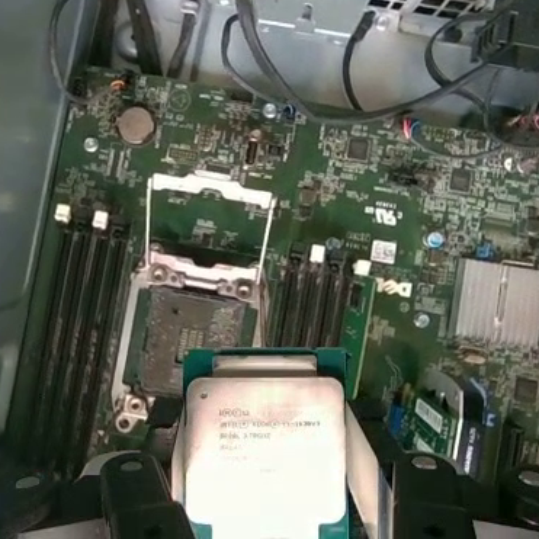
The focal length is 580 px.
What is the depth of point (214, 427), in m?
0.152
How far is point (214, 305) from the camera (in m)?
0.310
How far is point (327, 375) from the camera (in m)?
0.158
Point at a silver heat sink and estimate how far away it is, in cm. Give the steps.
Location: (499, 300)
Edge pixels: (492, 345), (503, 263)
Apparent span = sqrt((503 - 492)^2 + (345 - 263)^2) = 83 px
Actual span ≈ 4.4 cm
Distance from the camera = focal length * actual span / apparent span = 580 * 4.4 / 83 = 30.7 cm
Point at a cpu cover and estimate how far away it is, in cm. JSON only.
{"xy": [209, 182], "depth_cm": 31.8}
